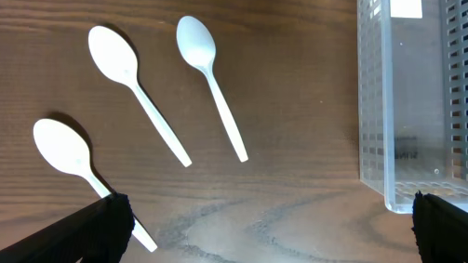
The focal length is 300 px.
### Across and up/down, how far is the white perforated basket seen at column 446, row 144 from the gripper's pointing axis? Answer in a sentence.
To center the white perforated basket seen at column 446, row 144 on the tool axis, the gripper moves 20.1 cm to the right and 12.0 cm down.

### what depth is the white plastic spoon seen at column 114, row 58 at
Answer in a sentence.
In camera coordinates, the white plastic spoon seen at column 114, row 58 has a depth of 30.7 cm.

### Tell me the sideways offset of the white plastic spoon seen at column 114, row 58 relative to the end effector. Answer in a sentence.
The left/right gap between the gripper fingers and the white plastic spoon seen at column 114, row 58 measures 15.7 cm to the left.

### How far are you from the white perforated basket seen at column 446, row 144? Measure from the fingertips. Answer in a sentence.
The gap from the gripper tips to the white perforated basket seen at column 446, row 144 is around 31.8 cm.

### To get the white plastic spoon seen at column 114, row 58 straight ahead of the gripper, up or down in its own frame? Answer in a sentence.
In the gripper frame, pointing straight at the white plastic spoon seen at column 114, row 58 requires the gripper to move down.

